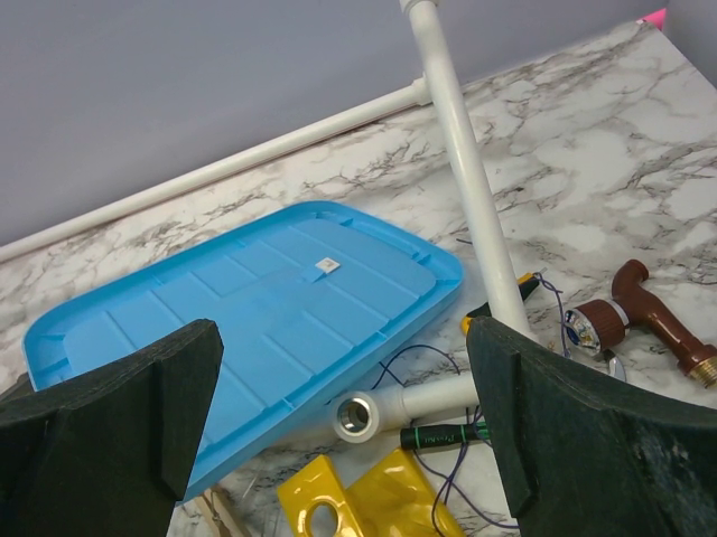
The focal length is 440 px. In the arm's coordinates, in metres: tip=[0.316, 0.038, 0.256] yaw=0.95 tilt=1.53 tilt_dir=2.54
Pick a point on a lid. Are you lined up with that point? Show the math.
Lid: at (315, 290)
Where the gripper would land if lowered straight down: (471, 477)
Gap right in the image ≈ -0.107 m
Gap up in the image ≈ 0.156 m
Image right, in the arm's axes = (cos(yaw), sin(yaw)) = (cos(0.95), sin(0.95)) = (0.582, 0.813)
Image up, in the arm's axes = (-sin(yaw), cos(yaw)) = (-0.813, 0.582)
Move = gap right · image right + gap up · image up = -0.107 · (0.582, 0.813) + 0.156 · (-0.813, 0.582) = (-0.189, 0.004) m
Target = tip + move = (0.316, 0.038) + (-0.189, 0.004) = (0.127, 0.042) m
Length of the move = √((-0.189)² + 0.004²) = 0.189 m
Lined up (within 0.02 m)? 0.189 ≥ 0.02, so no
